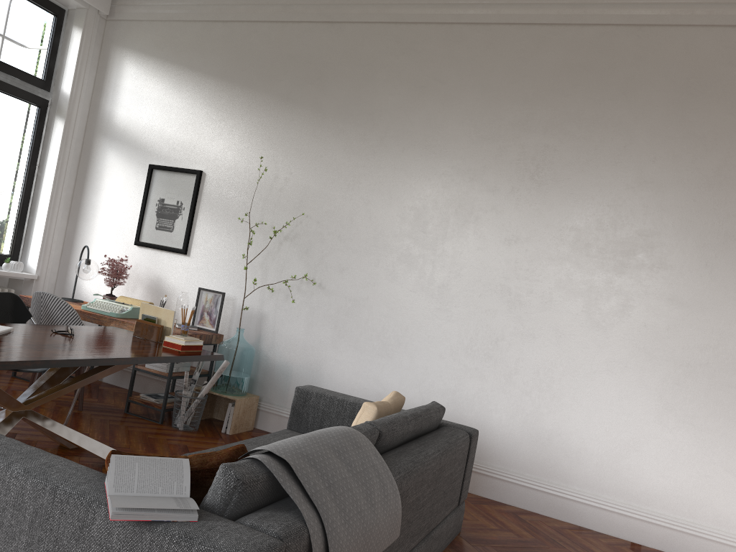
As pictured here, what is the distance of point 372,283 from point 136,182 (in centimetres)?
276

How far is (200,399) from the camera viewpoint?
16.6 ft

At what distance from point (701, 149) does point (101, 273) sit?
514cm

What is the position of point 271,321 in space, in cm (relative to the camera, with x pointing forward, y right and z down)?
(566, -86, 28)

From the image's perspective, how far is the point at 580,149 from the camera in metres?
4.77

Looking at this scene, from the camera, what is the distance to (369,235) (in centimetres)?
537

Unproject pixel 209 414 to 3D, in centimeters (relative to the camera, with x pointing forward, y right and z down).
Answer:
(562, -140, 110)

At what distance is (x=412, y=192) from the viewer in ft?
17.2

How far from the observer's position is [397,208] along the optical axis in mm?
5288

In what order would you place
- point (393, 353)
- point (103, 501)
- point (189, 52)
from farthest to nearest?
point (189, 52) → point (393, 353) → point (103, 501)

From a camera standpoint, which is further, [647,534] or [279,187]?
[279,187]

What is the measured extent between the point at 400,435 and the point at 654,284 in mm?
2465

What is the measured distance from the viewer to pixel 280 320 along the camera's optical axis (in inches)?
221

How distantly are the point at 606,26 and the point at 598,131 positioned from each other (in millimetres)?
797

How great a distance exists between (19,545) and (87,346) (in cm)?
191

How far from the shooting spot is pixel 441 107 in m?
5.21

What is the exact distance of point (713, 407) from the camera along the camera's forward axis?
170 inches

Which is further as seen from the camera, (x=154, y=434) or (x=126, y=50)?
(x=126, y=50)

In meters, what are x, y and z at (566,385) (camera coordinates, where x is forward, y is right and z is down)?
(4.68, 1.46, 0.70)

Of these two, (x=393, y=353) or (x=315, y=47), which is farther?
(x=315, y=47)

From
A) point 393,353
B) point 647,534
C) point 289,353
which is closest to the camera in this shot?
point 647,534

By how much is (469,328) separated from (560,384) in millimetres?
795

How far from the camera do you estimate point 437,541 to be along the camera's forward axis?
3413 millimetres
